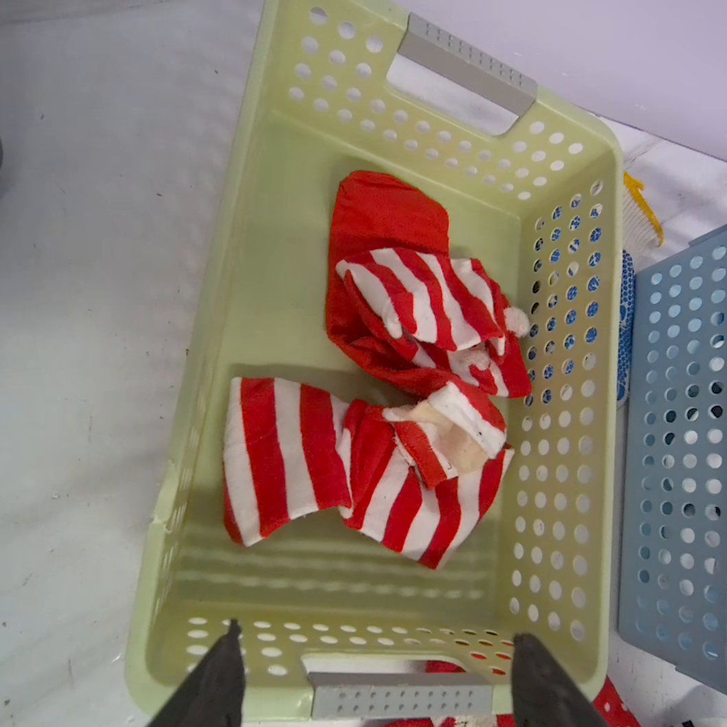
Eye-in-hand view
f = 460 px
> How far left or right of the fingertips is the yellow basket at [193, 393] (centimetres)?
Around 6.9 cm to the left.
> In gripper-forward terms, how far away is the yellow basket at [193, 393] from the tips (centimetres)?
Looks like 8.8 cm.
